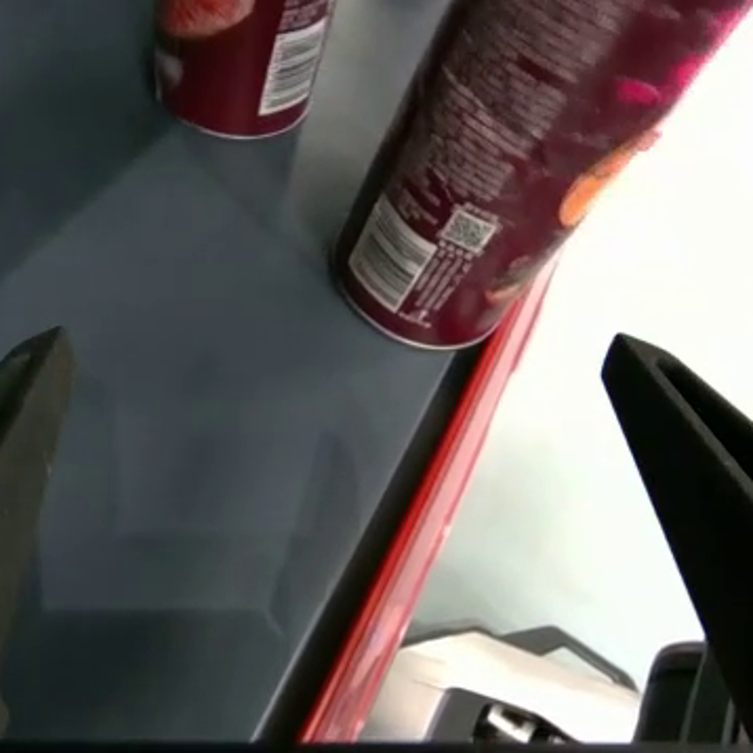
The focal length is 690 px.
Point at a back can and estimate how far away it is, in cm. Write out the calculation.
Location: (240, 57)
Endpoints: (154, 67), (316, 67)
Size in pixels = 316 - 154 = 162 px
True size ≈ 6.0 cm
Distance = focal length * true size / size in pixels = 690 * 6.0 / 162 = 25.6 cm
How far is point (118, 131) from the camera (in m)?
0.259
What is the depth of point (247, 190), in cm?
25.8
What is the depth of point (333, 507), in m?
0.201
